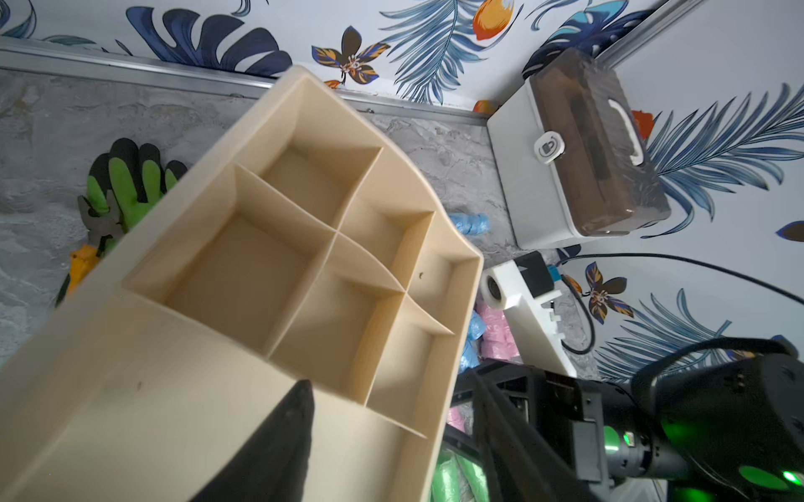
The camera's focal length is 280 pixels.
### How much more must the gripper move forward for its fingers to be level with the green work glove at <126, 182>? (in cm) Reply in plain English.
About 23.5 cm.

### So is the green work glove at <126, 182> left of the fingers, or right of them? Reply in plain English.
Easy: left.

